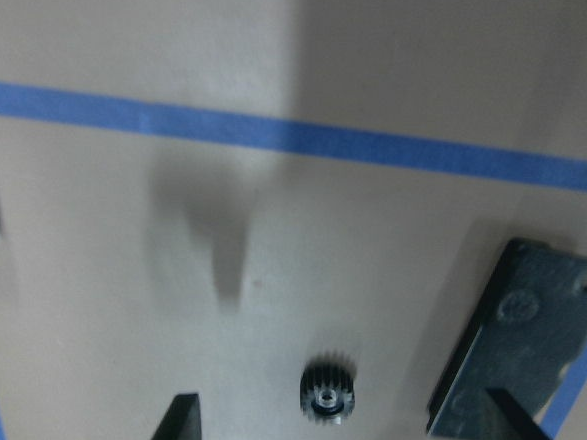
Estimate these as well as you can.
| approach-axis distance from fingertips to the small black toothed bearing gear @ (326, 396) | 2 centimeters |
